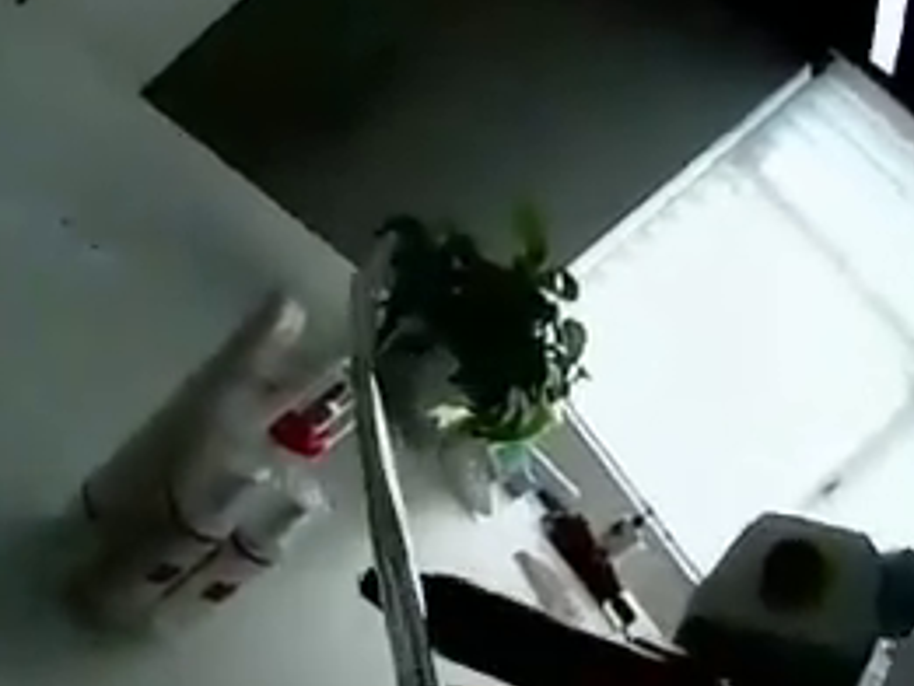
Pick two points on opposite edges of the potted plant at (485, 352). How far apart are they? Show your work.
Real size ≈ 30.8 cm
Edge pixels: (477, 247), (493, 442)
Size in the image = √((493 − 477)² + (442 − 247)²) = 196 px
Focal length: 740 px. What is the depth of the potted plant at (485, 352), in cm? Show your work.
Depth = focal length × real size / size in the image = 740 × 30.8 / 196 = 116.3 cm
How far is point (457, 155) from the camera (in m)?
2.982
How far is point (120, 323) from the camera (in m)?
0.562
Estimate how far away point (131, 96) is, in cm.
107.9
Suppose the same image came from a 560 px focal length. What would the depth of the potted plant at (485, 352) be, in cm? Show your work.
Depth = focal length × real size / size in the image = 560 × 30.8 / 196 = 88.0 cm
